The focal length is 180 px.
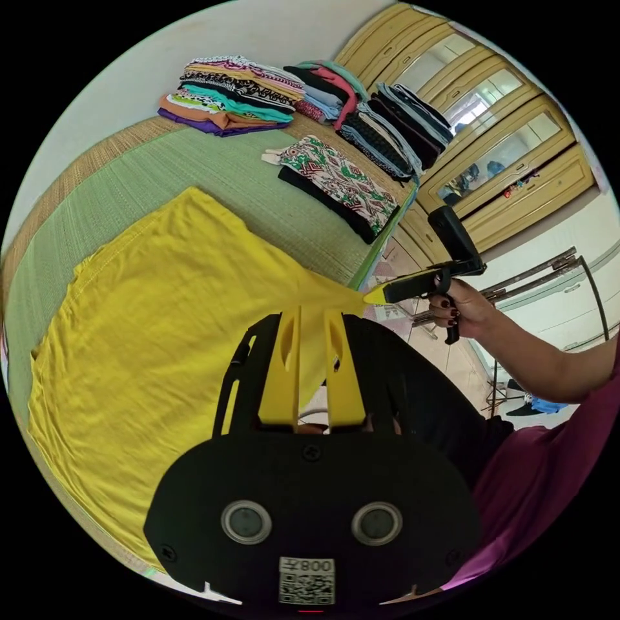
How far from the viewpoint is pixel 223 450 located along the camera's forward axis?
0.046m

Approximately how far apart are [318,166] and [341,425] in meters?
0.645

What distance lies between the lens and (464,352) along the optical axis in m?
2.179

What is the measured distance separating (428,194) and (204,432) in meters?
2.205

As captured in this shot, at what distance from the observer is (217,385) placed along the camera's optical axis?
26.9cm

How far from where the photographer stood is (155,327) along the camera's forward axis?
255 millimetres

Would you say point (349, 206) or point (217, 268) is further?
point (349, 206)

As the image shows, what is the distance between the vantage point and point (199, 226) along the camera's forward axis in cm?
32.8

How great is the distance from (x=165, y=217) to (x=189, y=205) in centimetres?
6.6

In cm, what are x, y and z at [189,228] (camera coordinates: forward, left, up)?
(31.8, 26.7, 19.1)

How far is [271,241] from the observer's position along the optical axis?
1.329 ft

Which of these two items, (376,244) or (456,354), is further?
(456,354)

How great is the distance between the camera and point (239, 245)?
1.139 ft

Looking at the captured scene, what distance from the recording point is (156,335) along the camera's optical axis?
253 mm

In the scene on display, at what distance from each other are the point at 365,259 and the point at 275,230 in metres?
0.266

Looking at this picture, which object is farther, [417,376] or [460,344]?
[460,344]

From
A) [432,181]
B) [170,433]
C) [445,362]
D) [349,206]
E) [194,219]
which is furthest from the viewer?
[445,362]

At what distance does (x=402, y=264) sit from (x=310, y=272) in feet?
6.186

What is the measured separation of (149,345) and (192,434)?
0.561 feet

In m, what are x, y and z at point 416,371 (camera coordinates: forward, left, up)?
(0.370, -0.242, -0.126)

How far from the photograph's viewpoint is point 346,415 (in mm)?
64

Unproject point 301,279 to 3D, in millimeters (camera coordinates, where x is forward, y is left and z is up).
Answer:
(366, 21, 76)

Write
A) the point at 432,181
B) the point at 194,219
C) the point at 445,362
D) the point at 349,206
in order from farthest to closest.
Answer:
the point at 445,362
the point at 432,181
the point at 349,206
the point at 194,219
